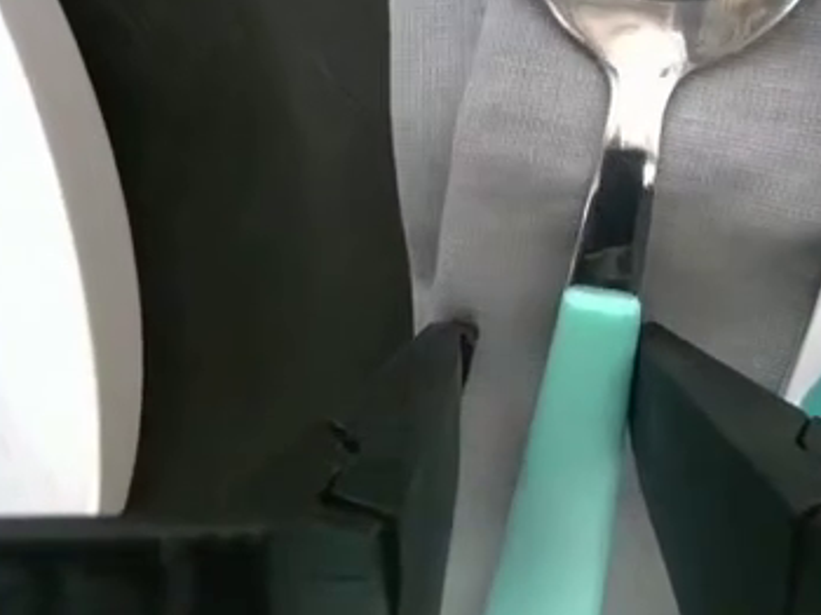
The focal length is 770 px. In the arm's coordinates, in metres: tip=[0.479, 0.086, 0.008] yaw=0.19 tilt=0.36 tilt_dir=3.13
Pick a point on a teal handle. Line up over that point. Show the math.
Teal handle: pixel (561, 526)
Going straight down, the gripper lands at: (562, 368)
Error right in the image ≈ 0.004 m
Error up in the image ≈ -0.018 m
Image right, in the arm's axes = (cos(yaw), sin(yaw)) = (cos(0.19), sin(0.19)) = (0.982, 0.189)
Image up, in the arm's axes = (-sin(yaw), cos(yaw)) = (-0.189, 0.982)
Move = error right × image right + error up × image up = 0.004 × (0.982, 0.189) + (-0.018) × (-0.189, 0.982) = (0.007, -0.017) m
Goal = tip + move = (0.479, 0.086) + (0.007, -0.017) = (0.486, 0.069) m
Length of the move = √(0.007² + (-0.017)²) = 0.018 m
Already lined up (within 0.02 m)? 0.018 < 0.02, so yes
